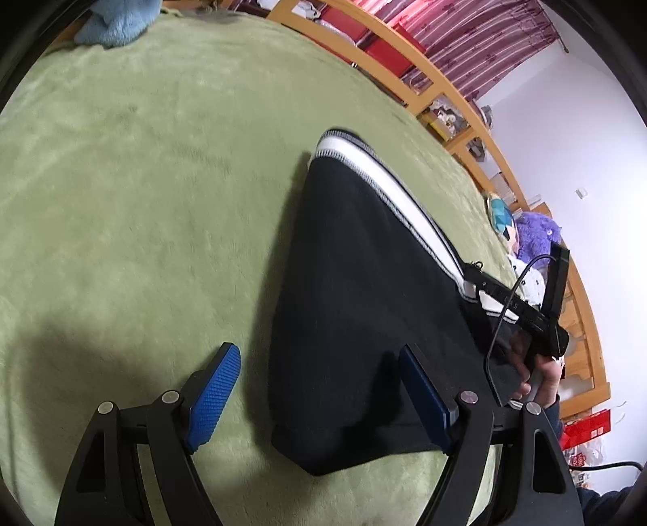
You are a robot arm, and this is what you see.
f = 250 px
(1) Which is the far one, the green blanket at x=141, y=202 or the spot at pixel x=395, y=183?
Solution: The spot at pixel x=395, y=183, I'd say.
